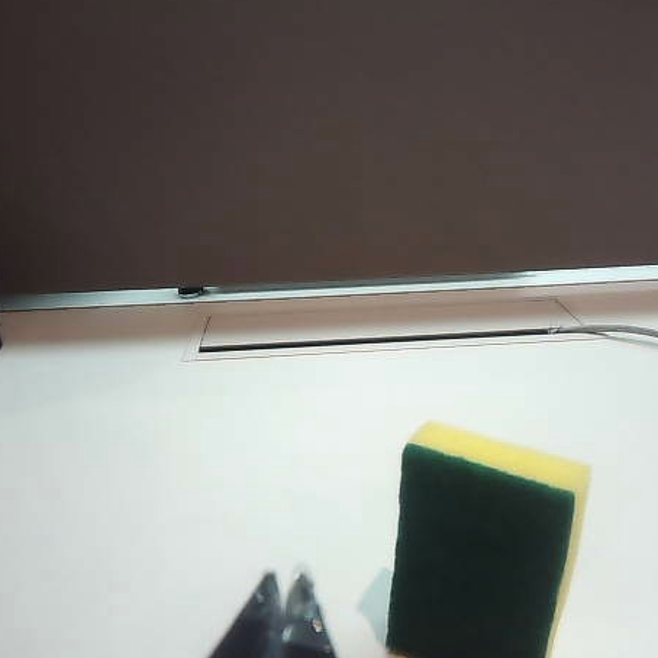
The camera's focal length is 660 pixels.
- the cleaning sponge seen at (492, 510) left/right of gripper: Right.
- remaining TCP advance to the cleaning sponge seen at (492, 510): 13.3 centimeters.
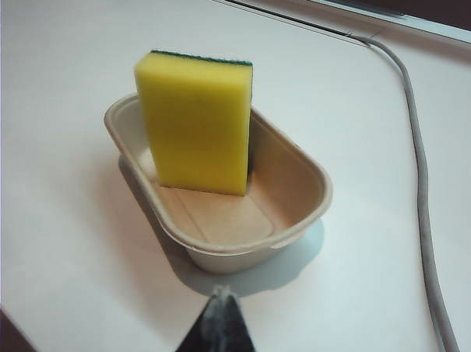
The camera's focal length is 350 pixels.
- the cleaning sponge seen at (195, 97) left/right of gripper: Left.
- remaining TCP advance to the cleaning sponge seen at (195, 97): 14.3 centimeters.
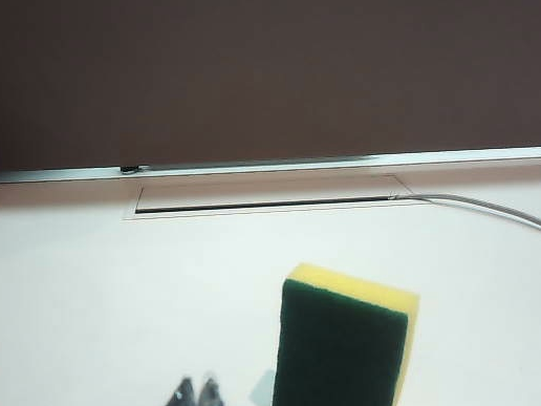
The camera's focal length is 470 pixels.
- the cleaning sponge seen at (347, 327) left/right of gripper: Right.
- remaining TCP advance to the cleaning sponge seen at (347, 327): 13.4 centimeters.
